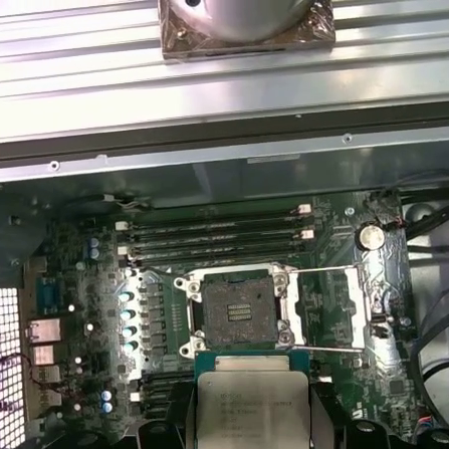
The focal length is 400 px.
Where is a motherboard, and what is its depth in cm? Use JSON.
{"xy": [142, 288], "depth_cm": 32.9}
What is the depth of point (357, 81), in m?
0.186
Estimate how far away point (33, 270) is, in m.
0.309
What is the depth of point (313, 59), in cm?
18.8
